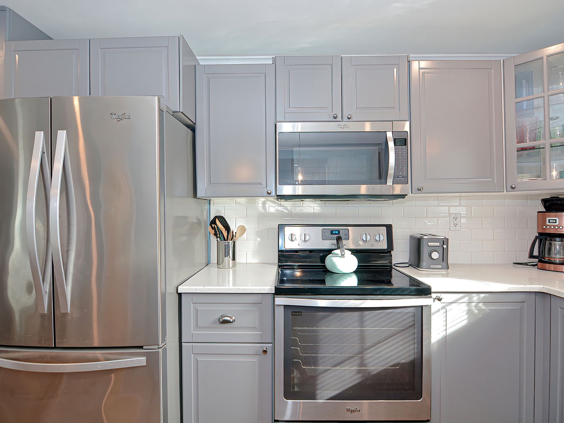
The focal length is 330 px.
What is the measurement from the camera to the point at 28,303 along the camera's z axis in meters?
1.55

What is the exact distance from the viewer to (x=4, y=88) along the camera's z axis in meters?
1.82

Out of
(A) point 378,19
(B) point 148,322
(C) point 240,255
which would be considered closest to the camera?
(B) point 148,322

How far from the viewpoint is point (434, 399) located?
1.72 meters

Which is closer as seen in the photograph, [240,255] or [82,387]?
[82,387]

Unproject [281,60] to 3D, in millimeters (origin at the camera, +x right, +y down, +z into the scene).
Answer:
(-4, -930, 2020)

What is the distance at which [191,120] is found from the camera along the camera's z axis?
197 centimetres

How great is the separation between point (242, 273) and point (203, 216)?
1.66 feet

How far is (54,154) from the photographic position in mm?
1525

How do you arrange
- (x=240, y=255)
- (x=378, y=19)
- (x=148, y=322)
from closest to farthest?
(x=148, y=322) < (x=378, y=19) < (x=240, y=255)

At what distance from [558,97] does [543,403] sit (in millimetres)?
1669

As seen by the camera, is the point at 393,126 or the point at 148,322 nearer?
the point at 148,322

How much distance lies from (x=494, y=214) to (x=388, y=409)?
1558mm

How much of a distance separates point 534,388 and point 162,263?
2.01m

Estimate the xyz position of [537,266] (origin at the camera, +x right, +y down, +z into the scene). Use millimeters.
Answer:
(1664, 356, 2130)

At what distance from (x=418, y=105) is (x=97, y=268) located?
1.99 meters

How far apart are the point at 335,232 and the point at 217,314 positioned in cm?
94

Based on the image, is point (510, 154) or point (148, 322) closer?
point (148, 322)

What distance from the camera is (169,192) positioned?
5.39 feet

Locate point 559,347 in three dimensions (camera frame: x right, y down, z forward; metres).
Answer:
(1.36, 0.67, 1.61)

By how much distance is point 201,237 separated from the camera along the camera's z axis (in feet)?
7.22

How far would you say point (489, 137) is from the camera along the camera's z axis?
6.56 feet

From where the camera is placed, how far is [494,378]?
5.64 ft
